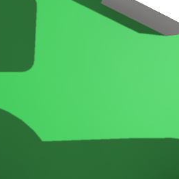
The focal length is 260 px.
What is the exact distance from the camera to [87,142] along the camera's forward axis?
0.108 meters

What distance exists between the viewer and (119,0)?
0.268ft

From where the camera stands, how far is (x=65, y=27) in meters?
0.101

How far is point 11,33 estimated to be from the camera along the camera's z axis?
0.331ft

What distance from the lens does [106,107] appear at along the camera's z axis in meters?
0.106

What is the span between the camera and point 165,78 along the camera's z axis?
0.105 m
